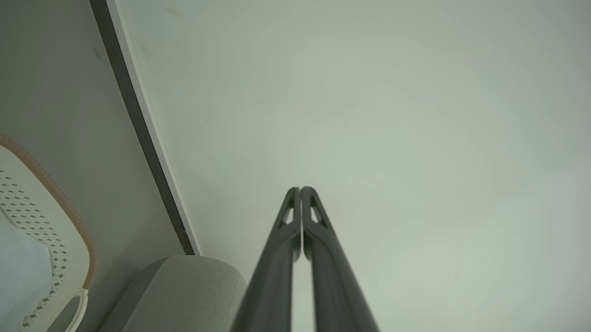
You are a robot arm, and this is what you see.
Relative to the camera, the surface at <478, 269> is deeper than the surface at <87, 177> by 42.3 cm.
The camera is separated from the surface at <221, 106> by 61.2 cm.
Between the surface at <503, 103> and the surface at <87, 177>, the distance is 106.1 cm.
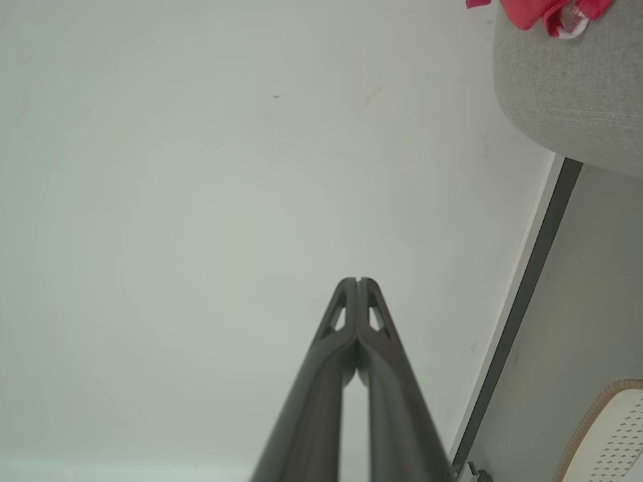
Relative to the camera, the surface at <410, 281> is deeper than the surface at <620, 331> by 22.4 cm.
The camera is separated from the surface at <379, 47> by 54.6 cm.
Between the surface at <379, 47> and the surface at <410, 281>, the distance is 44.5 cm.
